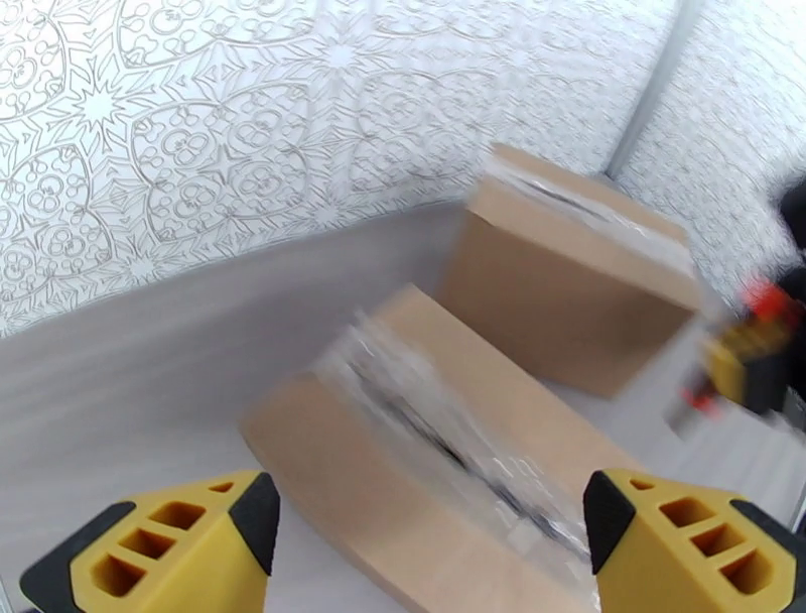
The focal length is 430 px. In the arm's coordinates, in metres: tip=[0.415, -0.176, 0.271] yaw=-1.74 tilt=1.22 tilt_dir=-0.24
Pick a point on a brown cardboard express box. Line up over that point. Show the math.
Brown cardboard express box: at (574, 279)
Where the gripper would land: (362, 569)
Error right in the image ≈ 0.142 m
Error up in the image ≈ 0.204 m
Image right, in the arm's axes = (cos(yaw), sin(yaw)) = (cos(-1.74), sin(-1.74)) = (-0.168, -0.986)
Image up, in the arm's axes = (-sin(yaw), cos(yaw)) = (0.986, -0.168)
Move = error right × image right + error up × image up = 0.142 × (-0.168, -0.986) + 0.204 × (0.986, -0.168) = (0.177, -0.174) m
Target = tip + move = (0.415, -0.176) + (0.177, -0.174) = (0.592, -0.350) m
Length of the move = √(0.177² + (-0.174)²) = 0.248 m
Already lined up (within 0.02 m)? 0.248 ≥ 0.02, so no
